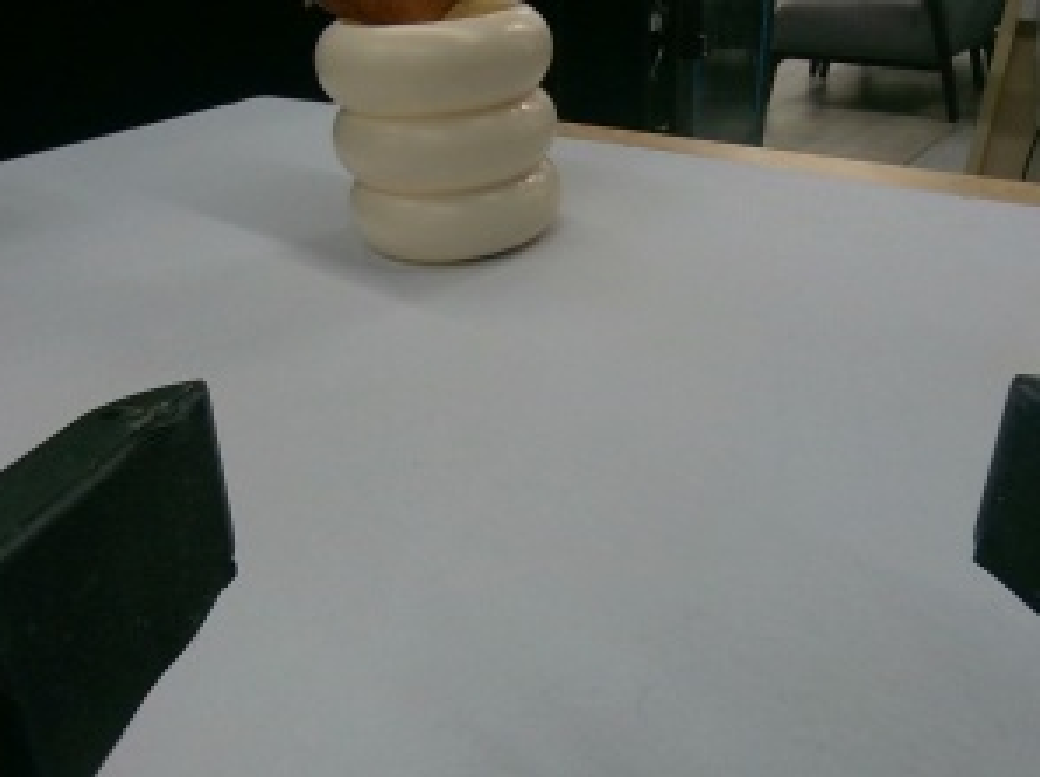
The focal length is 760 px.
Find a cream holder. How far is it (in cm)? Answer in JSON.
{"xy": [442, 124], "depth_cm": 31.4}
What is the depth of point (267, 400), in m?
0.266
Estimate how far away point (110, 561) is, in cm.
6.7
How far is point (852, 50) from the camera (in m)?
3.004
